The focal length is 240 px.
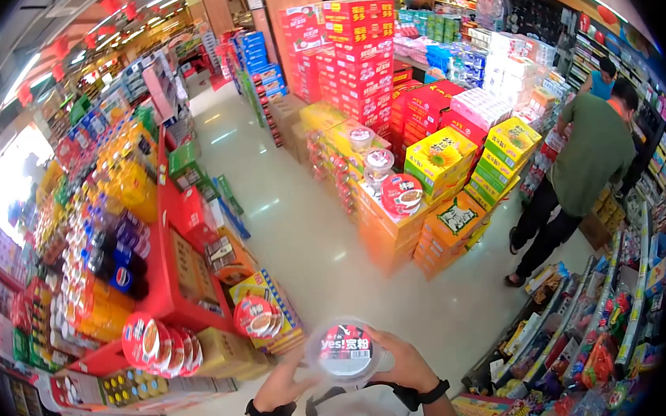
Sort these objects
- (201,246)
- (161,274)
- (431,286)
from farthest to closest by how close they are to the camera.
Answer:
(431,286)
(201,246)
(161,274)

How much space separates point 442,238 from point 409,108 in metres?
0.826

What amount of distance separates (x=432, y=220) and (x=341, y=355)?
1.052 meters

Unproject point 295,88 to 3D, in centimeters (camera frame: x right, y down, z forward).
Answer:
(-37.9, -123.0, 226.4)

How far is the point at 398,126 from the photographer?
1.613 metres

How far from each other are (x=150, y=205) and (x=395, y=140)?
164.7 cm

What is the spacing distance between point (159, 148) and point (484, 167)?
2.010 meters

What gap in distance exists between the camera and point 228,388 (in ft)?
3.773

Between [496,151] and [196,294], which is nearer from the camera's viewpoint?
[196,294]

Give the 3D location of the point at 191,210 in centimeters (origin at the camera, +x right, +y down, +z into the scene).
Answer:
(-81.5, 1.4, 122.6)

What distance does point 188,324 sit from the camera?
708mm

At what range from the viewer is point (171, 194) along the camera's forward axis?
1.161 metres

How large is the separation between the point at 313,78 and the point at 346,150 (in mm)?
1025

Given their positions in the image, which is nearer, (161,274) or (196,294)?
(161,274)

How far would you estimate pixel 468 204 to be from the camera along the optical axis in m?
1.285

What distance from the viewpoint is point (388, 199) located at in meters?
1.101

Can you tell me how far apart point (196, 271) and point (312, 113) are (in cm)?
122.7

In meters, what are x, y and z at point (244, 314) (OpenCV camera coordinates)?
(-0.401, 0.485, 0.974)

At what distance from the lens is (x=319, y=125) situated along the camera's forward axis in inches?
60.10

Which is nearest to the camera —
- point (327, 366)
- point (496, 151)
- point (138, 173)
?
point (327, 366)

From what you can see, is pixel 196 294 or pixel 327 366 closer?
pixel 327 366

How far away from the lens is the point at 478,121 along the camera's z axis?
3.387ft

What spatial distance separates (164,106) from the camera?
2.019 metres
